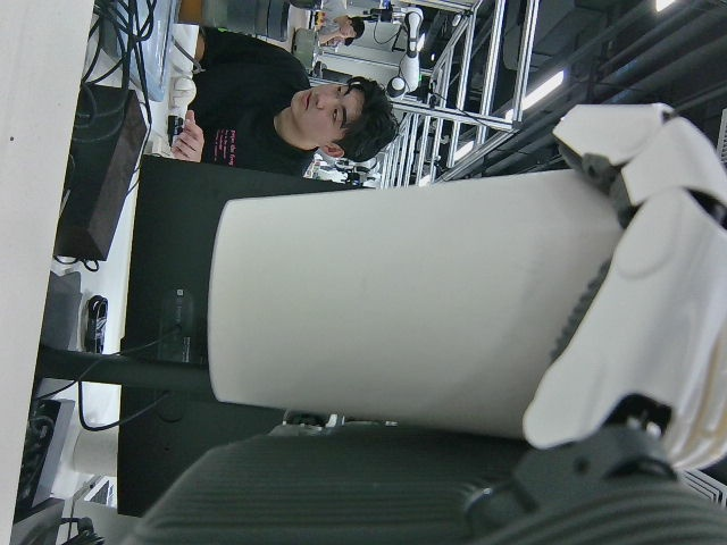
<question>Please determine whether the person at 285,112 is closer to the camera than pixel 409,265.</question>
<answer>no</answer>
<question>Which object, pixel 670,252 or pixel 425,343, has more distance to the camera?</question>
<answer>pixel 425,343</answer>
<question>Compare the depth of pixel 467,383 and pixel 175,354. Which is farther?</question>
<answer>pixel 175,354</answer>
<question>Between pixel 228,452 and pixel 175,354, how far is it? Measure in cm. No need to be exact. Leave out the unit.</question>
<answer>68</answer>
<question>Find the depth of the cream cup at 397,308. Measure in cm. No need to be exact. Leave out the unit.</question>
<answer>12</answer>
